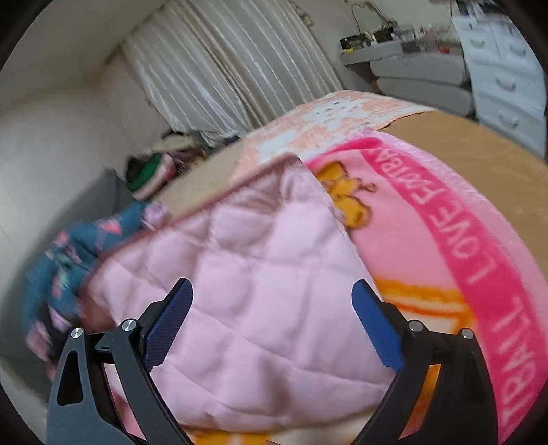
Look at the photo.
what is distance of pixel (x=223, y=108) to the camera Measured from the camera, pixel (x=223, y=108) is 89.7 inches away.
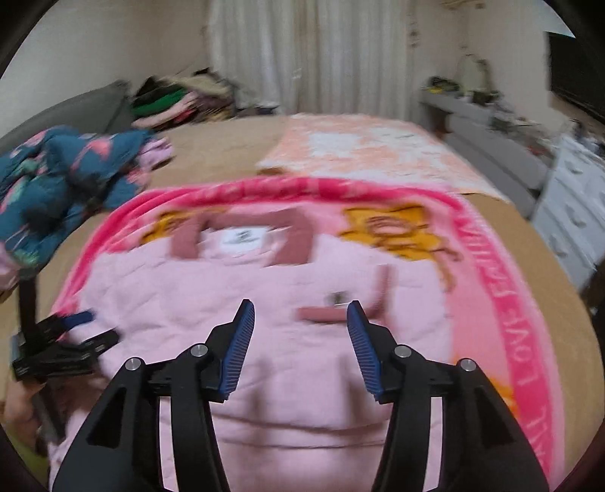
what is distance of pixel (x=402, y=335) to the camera Measured from the camera, pixel (x=402, y=335) is 7.6 inches away.
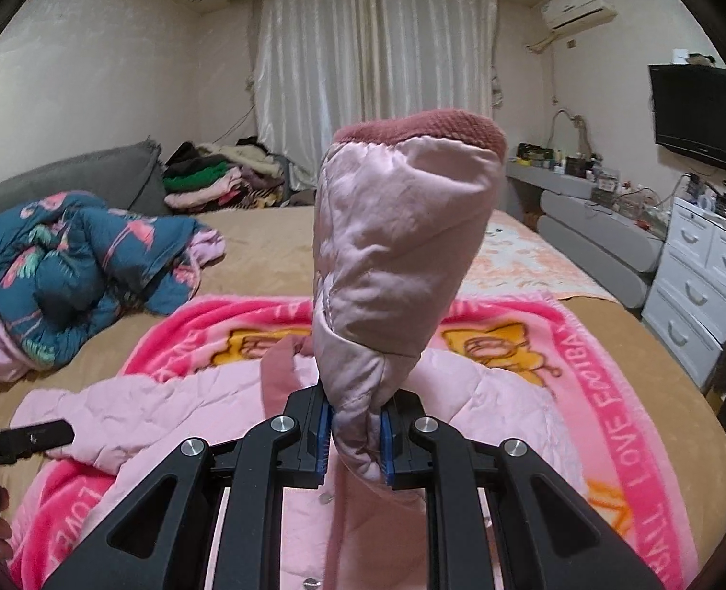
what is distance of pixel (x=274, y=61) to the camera Measured from the camera, pixel (x=274, y=61) is 75.4 inches away.
